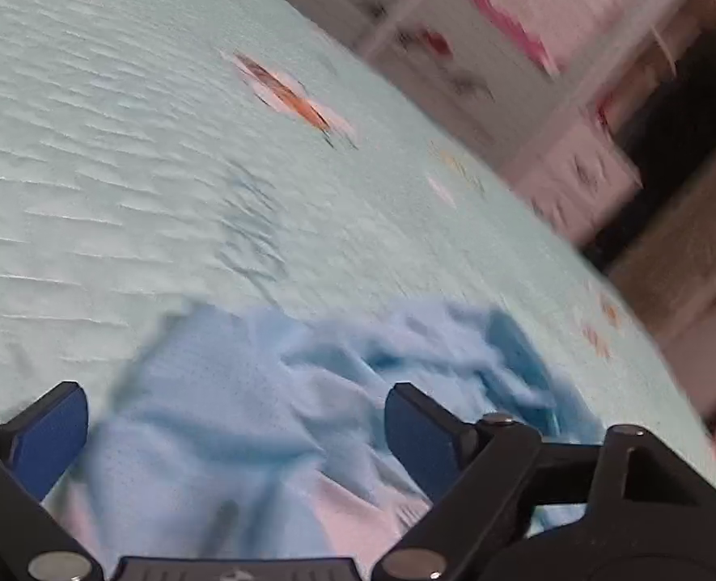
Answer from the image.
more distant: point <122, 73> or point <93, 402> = Point <122, 73>
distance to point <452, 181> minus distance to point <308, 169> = 39.1 centimeters
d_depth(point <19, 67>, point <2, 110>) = 3.3 centimeters
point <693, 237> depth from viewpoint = 250.7 centimeters
